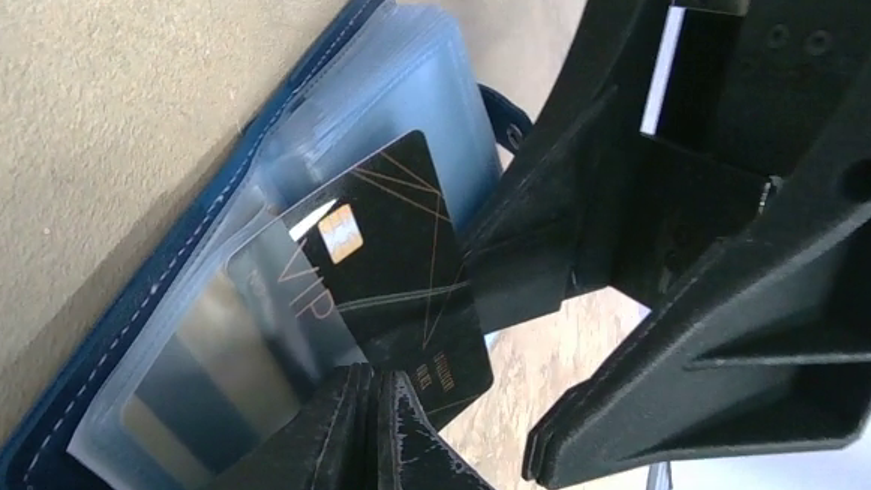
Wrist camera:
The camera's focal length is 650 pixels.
fingertip-to-card holder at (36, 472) lateral offset ... left 1.8 inches
fingertips to the black card ... 1.0 inches
